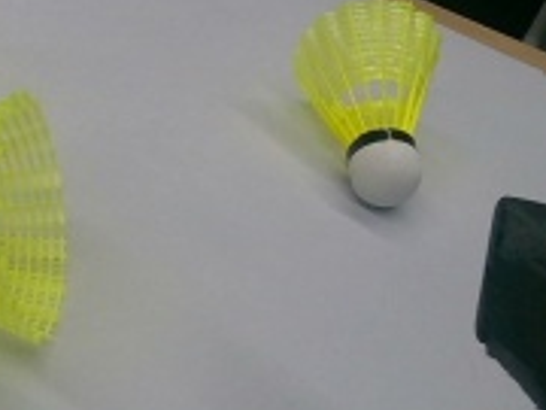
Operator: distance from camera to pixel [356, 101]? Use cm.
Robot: Somewhere near 27.2cm.
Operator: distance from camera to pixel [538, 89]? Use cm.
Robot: Somewhere near 40.8cm.
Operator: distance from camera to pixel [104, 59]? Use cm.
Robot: Somewhere near 30.0cm.
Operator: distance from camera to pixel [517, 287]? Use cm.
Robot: Somewhere near 9.3cm.
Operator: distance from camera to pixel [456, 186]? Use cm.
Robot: Somewhere near 29.7cm.
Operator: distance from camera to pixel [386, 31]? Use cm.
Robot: Somewhere near 27.5cm.
